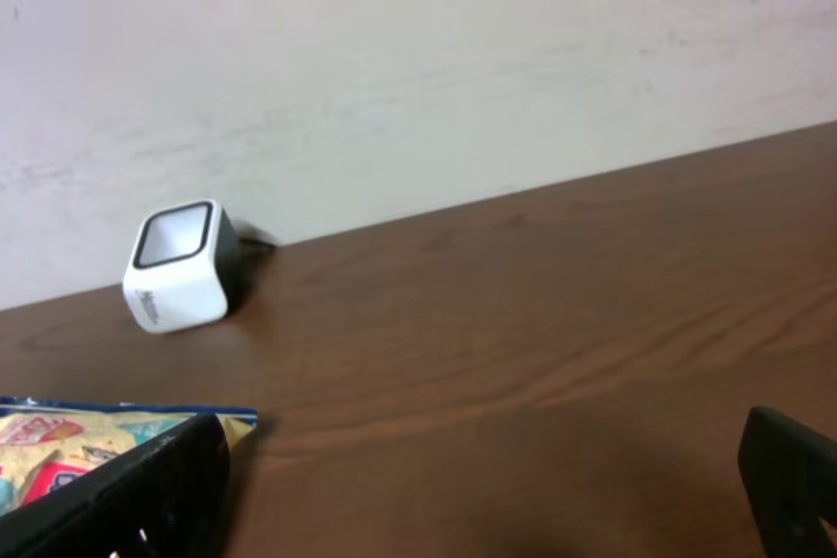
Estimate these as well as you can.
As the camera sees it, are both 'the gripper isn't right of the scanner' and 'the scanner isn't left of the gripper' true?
no
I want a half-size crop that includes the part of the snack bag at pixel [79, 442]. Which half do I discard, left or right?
right
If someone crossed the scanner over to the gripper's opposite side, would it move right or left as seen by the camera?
right
